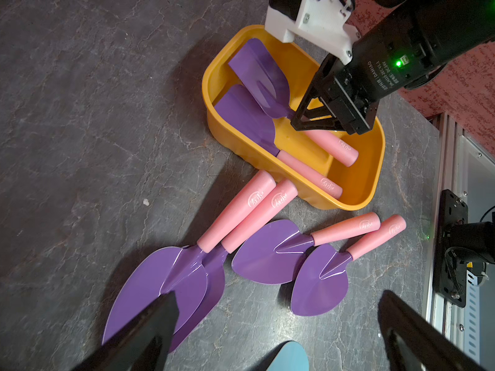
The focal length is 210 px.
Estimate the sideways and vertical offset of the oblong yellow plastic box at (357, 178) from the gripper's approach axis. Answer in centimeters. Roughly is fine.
Right: 12 cm and down: 4 cm
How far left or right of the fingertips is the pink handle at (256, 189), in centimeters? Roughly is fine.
Left: 2 cm
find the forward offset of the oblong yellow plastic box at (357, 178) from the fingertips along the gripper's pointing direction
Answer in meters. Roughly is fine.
About 0.21 m
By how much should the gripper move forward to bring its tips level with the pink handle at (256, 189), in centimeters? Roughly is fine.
About 14 cm
